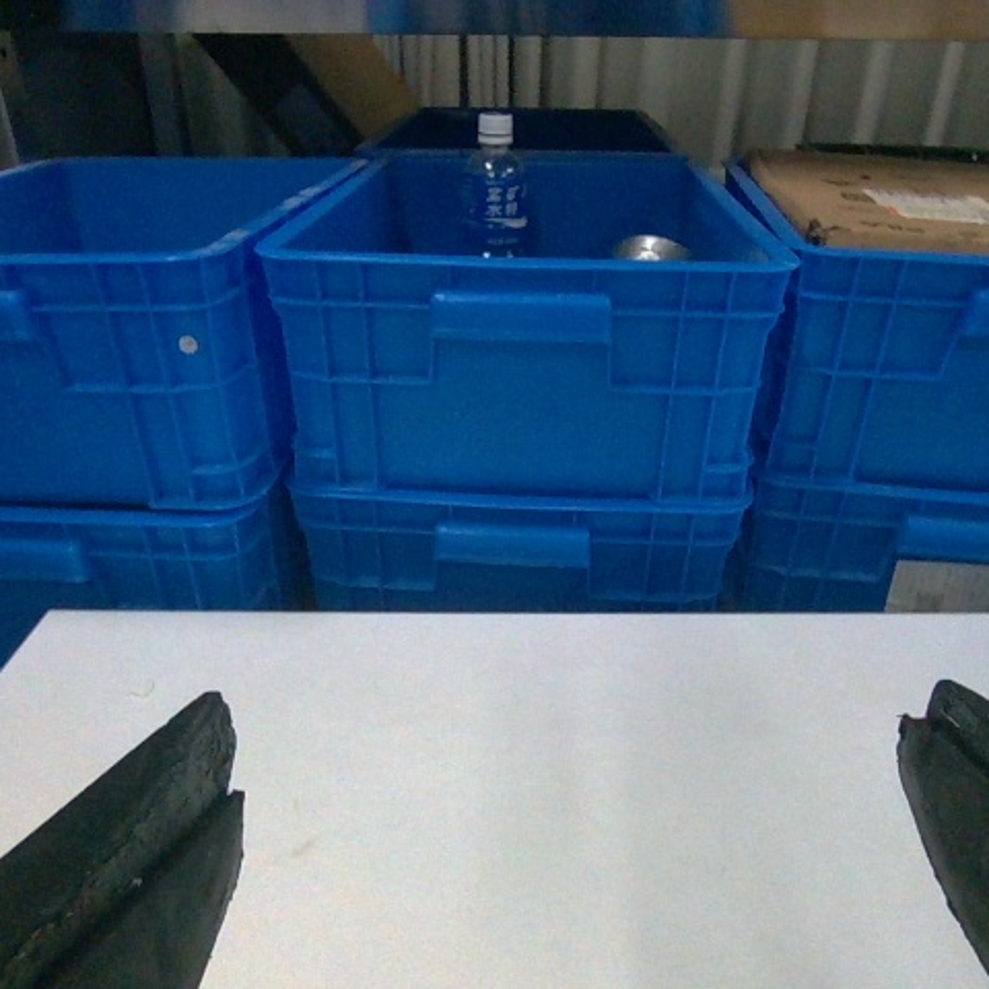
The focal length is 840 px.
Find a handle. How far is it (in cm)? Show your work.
Location: (458, 540)
Endpoints: (435, 541), (587, 550)
Size in pixels = sqrt((587 - 435)^2 + (550 - 541)^2) = 152 px
True size ≈ 10.0 cm
Depth = focal length * true size / size in pixels = 840 * 10.0 / 152 = 55.3 cm
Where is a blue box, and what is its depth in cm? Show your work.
Location: (573, 371)
Endpoints: (280, 314), (766, 332)
Size in pixels = sqrt((766 - 280)^2 + (332 - 314)^2) = 486 px
True size ≈ 28.6 cm
Depth = focal length * true size / size in pixels = 840 * 28.6 / 486 = 49.4 cm
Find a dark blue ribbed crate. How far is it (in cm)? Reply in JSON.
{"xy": [979, 371], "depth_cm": 52.2}
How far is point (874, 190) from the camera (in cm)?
70.3
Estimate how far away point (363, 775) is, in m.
0.41
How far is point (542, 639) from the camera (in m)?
0.50
